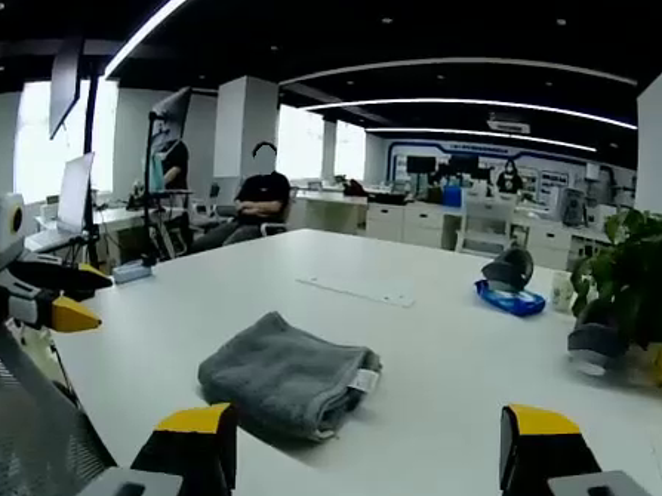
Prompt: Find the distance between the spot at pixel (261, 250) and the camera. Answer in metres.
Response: roughly 1.066 m

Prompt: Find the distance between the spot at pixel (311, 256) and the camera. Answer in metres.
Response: roughly 1.001 m

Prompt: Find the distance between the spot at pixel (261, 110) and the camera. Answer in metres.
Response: roughly 4.550 m

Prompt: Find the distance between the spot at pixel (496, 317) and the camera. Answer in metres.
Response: roughly 0.574 m

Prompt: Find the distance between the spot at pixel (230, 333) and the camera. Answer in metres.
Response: roughly 0.497 m

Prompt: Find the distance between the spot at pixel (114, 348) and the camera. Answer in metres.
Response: roughly 0.410 m

